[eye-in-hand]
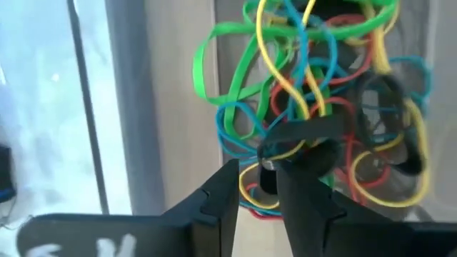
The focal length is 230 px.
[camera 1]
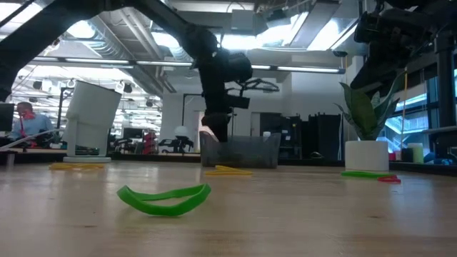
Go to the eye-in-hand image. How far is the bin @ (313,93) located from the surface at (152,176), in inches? 5.9
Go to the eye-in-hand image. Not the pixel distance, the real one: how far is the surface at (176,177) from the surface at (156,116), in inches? 2.1
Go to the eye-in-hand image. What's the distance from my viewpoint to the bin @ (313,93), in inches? 4.6
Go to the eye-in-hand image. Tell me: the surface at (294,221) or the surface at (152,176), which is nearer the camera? surface at (294,221)
